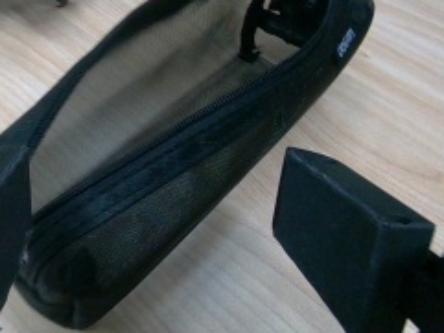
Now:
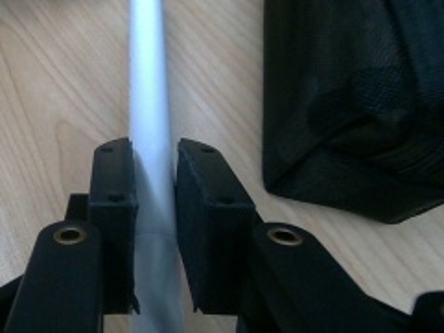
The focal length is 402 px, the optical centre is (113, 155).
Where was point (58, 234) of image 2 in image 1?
on the gripper
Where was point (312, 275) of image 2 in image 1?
on the gripper
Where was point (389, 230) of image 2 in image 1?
out of view
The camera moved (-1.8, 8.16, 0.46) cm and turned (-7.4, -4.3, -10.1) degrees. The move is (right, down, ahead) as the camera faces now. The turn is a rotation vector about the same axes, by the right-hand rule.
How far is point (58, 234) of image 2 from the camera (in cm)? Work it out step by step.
In image 1: it moves with the camera, so can't triangulate
Depth by eye ≈ 7.4 cm
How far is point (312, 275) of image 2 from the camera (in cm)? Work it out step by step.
In image 1: it moves with the camera, so can't triangulate
Depth by eye ≈ 6.2 cm
